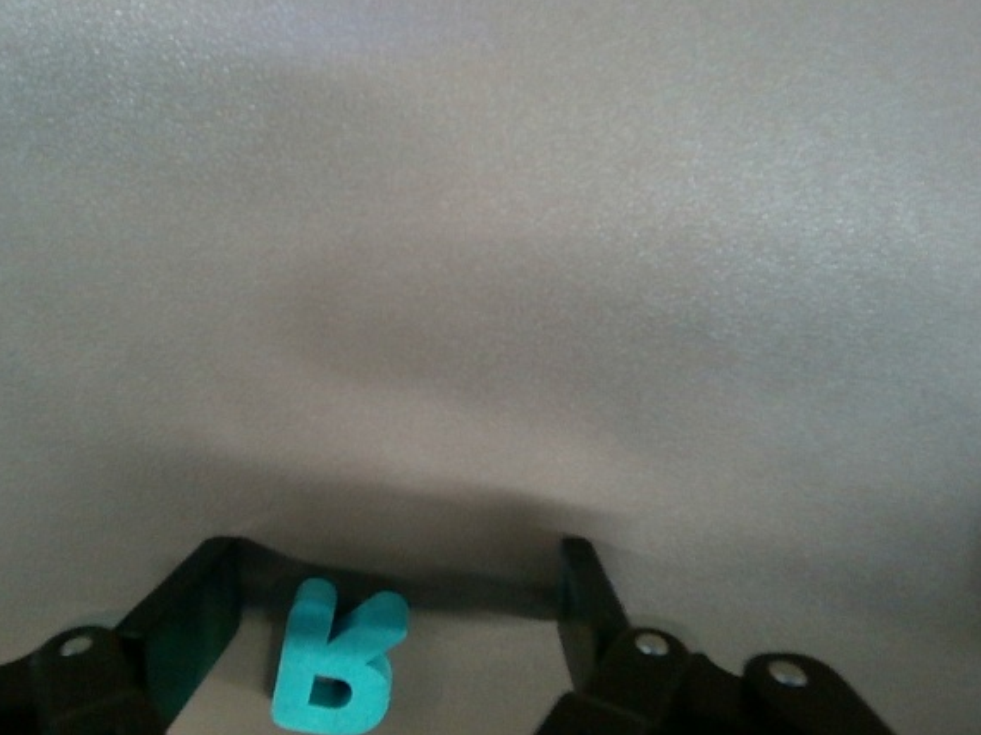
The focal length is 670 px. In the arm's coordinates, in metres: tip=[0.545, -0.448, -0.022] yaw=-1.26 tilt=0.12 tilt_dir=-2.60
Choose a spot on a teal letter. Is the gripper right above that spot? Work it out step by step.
Teal letter: pixel (333, 692)
Where the gripper would land: (397, 583)
Offset right in the picture ~ -0.014 m
Offset up in the picture ~ -0.014 m
Picture right, in the arm's axes = (cos(yaw), sin(yaw)) = (cos(-1.26), sin(-1.26)) = (0.306, -0.952)
Picture up, in the arm's axes = (-sin(yaw), cos(yaw)) = (0.952, 0.306)
Move = offset right * picture right + offset up * picture up = -0.014 * (0.306, -0.952) + (-0.014) * (0.952, 0.306) = (-0.018, 0.009) m
New position = tip + move = (0.545, -0.448) + (-0.018, 0.009) = (0.527, -0.439) m
Distance to move = sqrt((-0.018)**2 + 0.009**2) = 0.02012 m
Lined up (within 0.02 m)? 0.02012 >= 0.02, so no
